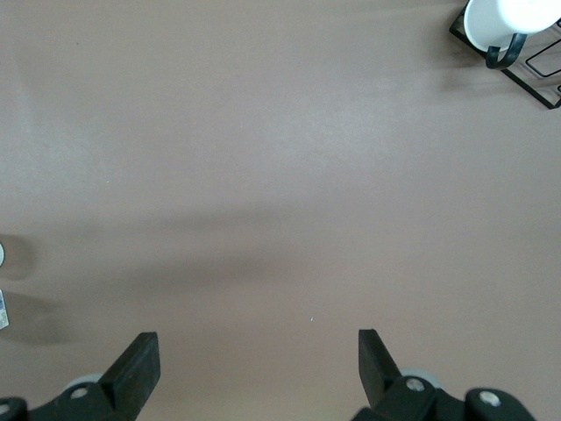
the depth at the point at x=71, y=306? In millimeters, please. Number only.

632

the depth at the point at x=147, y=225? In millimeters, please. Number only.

606

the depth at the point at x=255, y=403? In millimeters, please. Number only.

663

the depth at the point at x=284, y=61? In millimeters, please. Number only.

559

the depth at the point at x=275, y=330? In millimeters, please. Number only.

637

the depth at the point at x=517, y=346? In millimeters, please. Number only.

638

